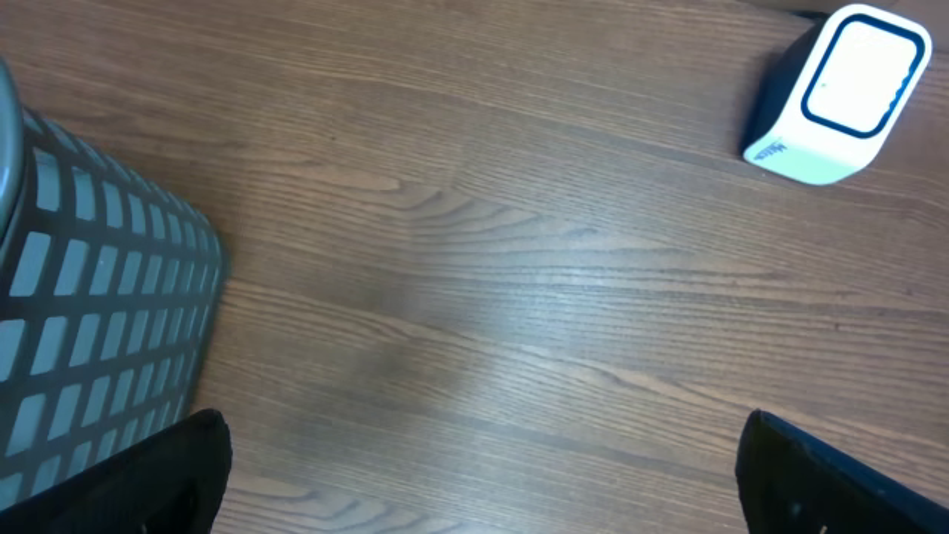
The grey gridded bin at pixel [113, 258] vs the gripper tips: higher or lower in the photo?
higher
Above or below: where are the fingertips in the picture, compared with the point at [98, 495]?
above
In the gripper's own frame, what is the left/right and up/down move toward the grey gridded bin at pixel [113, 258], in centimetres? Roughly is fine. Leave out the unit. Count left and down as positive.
[19, 3]
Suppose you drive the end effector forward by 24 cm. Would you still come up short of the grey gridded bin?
nope
